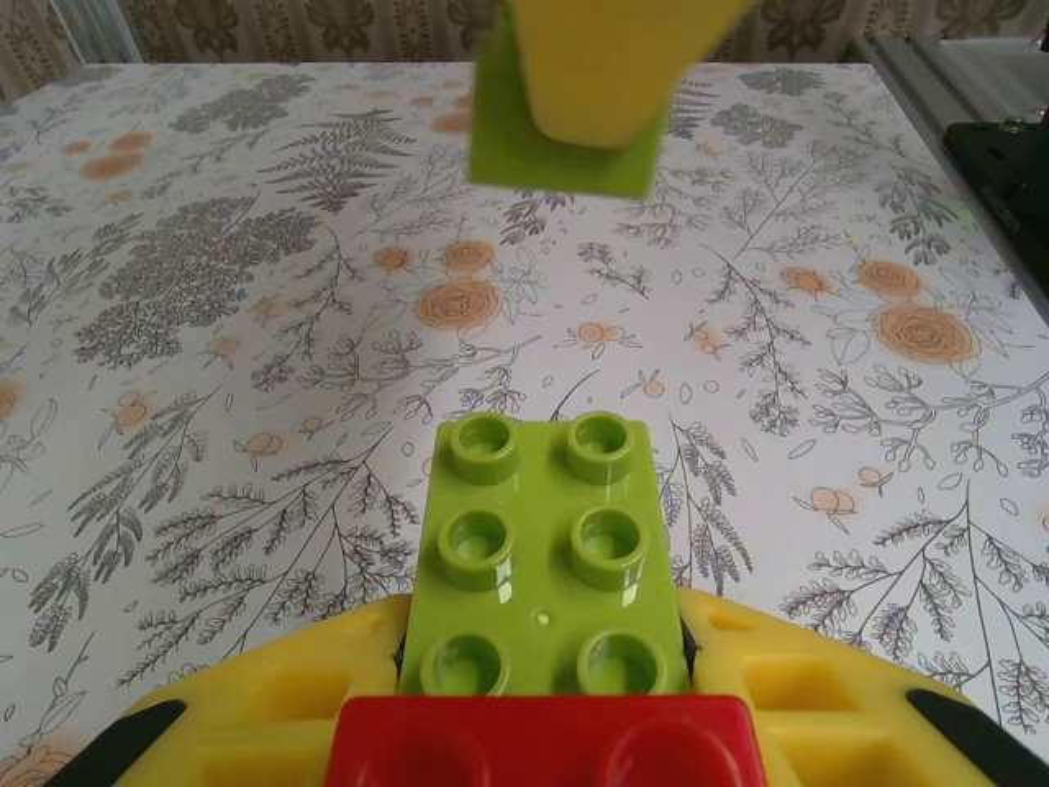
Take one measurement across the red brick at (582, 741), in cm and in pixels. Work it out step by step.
Physical size ≈ 3.5 cm
Edge pixels: (335, 741), (756, 741)
Apparent size = 756 - 335 = 421 px
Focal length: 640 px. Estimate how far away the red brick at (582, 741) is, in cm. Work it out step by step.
Depth = focal length · physical size / apparent size = 640 · 3.5 / 421 = 5.3 cm
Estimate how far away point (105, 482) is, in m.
0.230
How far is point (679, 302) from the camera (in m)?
0.291
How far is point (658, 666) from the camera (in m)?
0.067
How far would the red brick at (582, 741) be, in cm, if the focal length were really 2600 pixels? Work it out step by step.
Depth = focal length · physical size / apparent size = 2600 · 3.5 / 421 = 21.6 cm
